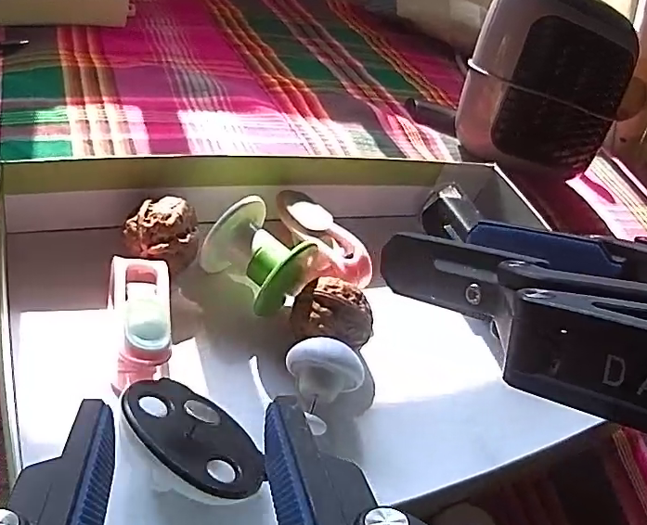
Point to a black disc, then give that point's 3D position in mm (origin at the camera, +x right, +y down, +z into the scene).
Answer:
(191, 453), at (-33, 50, 140)

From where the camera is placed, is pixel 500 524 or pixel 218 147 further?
pixel 218 147

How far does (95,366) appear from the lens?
0.173 meters

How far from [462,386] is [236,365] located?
0.094 metres

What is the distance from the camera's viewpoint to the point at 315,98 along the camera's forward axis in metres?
0.366

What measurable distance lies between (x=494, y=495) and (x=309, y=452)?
0.419 feet

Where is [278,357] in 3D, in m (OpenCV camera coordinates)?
(-0.016, 0.034, 0.204)

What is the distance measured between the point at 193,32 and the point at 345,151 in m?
0.169

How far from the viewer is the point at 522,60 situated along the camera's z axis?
32.6cm

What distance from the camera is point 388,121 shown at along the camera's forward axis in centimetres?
37.4

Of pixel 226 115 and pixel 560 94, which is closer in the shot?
pixel 226 115

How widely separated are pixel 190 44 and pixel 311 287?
252 mm

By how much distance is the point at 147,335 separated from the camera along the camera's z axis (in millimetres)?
164

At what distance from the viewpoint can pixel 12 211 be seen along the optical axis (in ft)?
0.631

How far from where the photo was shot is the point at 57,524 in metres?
0.072

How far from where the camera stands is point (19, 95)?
0.272m

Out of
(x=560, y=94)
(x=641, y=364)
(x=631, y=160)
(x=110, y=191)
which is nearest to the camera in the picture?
(x=641, y=364)

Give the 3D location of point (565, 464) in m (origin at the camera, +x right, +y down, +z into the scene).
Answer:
(0.107, 0.082, 0.218)
